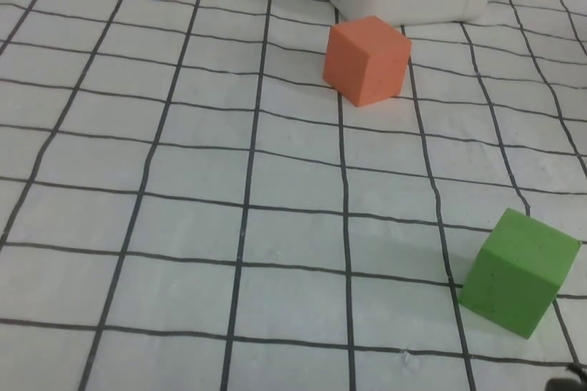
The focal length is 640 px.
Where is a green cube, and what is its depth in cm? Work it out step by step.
Location: (522, 264)
Opposite edges: (492, 322), (543, 224)
Size in the image = sqrt((543 - 492)**2 + (322 - 224)**2) = 110 px
Actual size ~ 4.8 cm
Distance = focal length * actual size / size in the image = 640 * 4.8 / 110 = 27.9 cm
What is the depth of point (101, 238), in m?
0.279
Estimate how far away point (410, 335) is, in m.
0.271
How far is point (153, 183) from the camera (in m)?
0.311
